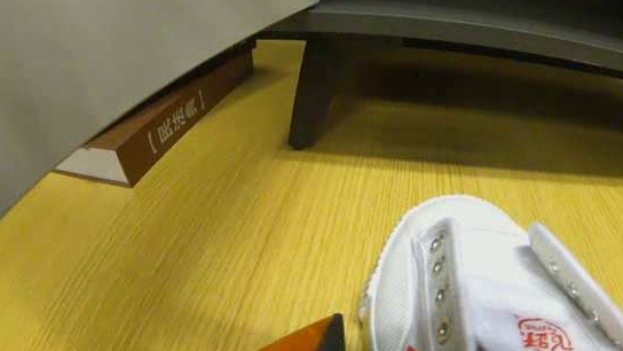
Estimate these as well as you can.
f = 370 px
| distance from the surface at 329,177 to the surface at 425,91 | 0.198m. |
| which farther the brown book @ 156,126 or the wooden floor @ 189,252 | The brown book. |
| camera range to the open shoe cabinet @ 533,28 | 0.199m. |
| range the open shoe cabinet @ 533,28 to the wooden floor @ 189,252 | 0.289m. |
